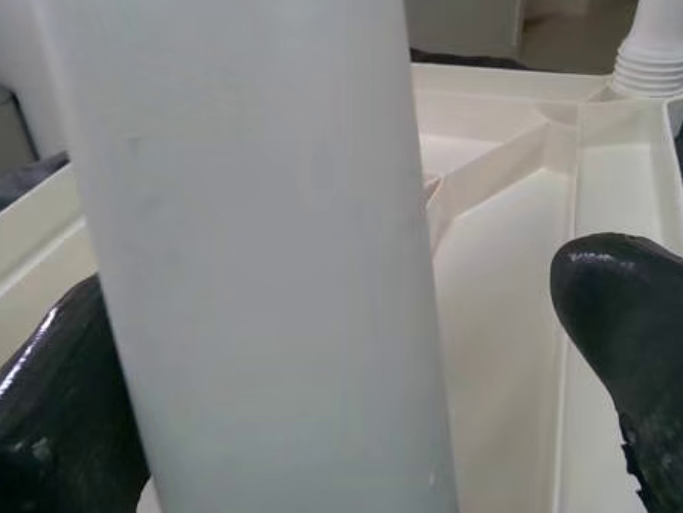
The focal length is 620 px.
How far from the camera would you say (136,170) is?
0.060 m

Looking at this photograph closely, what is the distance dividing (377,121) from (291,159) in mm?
11

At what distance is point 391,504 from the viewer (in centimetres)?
7.5

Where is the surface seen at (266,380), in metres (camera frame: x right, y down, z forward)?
(-0.008, 0.013, 0.064)

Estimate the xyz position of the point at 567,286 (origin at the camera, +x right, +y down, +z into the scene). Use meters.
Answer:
(0.035, 0.004, 0.095)

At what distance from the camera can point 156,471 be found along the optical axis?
7.7cm

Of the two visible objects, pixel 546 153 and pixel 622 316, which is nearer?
pixel 622 316

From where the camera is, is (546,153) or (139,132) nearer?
(139,132)

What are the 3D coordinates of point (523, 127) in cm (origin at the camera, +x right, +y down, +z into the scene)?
(10.7, -7.6, 35.9)

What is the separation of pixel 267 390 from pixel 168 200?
0.071 feet

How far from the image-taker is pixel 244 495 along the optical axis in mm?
69

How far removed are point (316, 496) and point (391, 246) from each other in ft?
0.094

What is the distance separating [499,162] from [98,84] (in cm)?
30.4

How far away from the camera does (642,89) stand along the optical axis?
343mm

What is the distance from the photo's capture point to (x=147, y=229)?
6.1 centimetres

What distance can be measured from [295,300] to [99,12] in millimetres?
34

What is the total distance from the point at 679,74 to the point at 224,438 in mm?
370

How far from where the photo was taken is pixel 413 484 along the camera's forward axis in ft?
0.252

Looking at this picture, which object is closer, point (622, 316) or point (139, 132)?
point (139, 132)

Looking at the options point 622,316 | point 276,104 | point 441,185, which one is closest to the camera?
point 276,104

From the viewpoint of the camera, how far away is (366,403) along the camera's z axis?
0.069m

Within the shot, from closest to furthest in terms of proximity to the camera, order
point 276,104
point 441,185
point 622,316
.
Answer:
1. point 276,104
2. point 622,316
3. point 441,185

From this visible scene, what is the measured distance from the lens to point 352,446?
70 mm
